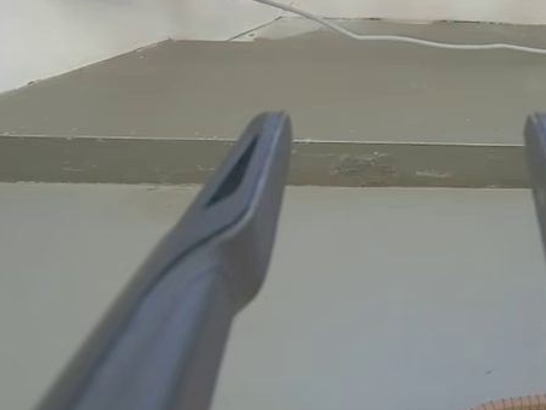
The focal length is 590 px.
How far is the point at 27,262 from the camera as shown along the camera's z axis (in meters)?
0.755

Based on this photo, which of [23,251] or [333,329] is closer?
[333,329]

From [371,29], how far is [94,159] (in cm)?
46.3

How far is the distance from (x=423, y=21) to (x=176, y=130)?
467 mm

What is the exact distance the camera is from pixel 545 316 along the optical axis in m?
0.617

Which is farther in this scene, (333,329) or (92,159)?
(92,159)

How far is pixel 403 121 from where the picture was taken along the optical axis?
75.1cm

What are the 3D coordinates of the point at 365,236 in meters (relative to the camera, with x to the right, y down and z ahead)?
(0.114, 0.038, 0.719)

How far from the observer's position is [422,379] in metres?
0.593

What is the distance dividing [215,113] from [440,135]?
0.985 ft

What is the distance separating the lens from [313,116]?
77.5 cm

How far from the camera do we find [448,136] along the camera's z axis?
723 mm

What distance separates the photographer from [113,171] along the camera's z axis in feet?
2.679

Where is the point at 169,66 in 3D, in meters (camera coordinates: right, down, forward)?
(-0.152, -0.207, 0.888)

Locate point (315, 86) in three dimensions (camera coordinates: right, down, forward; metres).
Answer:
(0.059, -0.169, 0.822)

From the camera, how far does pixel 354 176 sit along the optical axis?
764 mm

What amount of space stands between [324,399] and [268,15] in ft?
1.956

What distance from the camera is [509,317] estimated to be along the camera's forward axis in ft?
2.039

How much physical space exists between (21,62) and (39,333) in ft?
1.252

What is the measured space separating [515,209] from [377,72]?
0.923ft

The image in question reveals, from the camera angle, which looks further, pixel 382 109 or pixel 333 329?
pixel 382 109
